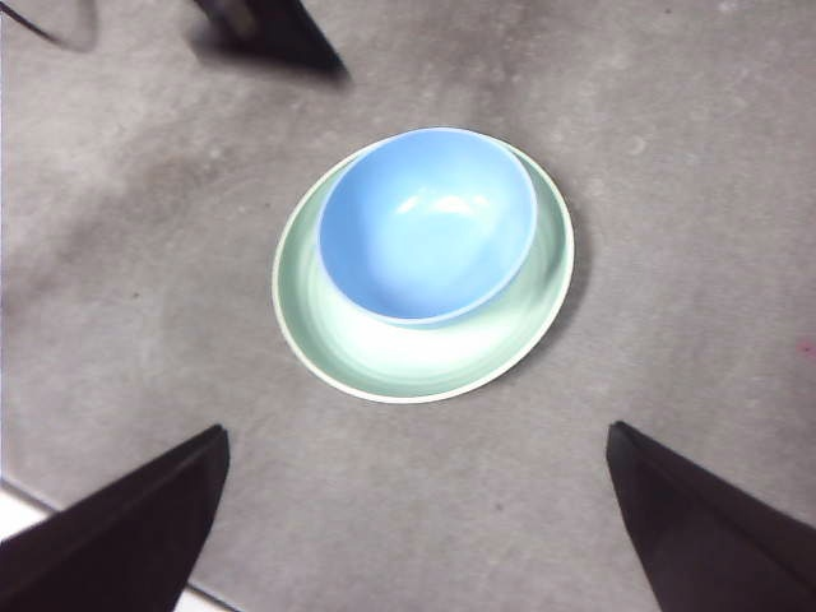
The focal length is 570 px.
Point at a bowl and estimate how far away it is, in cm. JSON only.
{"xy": [426, 226], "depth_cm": 41.0}
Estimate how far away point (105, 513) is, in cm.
8.6
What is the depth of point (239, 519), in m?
0.36
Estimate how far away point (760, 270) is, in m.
0.35
